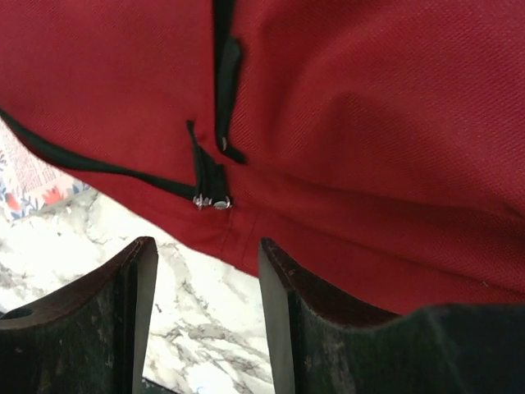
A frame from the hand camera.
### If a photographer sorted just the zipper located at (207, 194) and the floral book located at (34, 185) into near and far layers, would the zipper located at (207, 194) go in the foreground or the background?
The foreground.

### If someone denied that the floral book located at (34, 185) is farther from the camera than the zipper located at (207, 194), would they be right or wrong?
Wrong.

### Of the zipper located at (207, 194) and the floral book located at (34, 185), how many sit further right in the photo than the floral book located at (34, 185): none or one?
One.

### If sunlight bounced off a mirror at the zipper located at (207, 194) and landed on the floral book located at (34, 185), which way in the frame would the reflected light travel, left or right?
Left.

